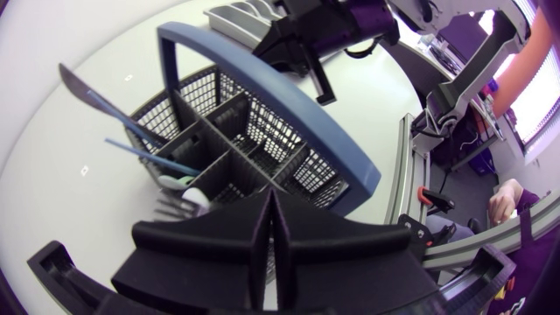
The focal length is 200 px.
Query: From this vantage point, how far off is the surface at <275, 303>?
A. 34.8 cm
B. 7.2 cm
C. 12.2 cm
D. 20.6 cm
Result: D
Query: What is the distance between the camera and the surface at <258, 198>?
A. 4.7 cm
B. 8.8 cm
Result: B
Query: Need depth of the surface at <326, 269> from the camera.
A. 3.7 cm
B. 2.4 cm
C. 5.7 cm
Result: A
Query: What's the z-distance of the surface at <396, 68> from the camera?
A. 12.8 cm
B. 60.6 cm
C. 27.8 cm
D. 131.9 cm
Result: B
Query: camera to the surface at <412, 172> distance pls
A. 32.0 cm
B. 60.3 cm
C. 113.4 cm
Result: A
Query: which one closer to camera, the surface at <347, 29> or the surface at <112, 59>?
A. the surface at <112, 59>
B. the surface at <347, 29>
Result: B
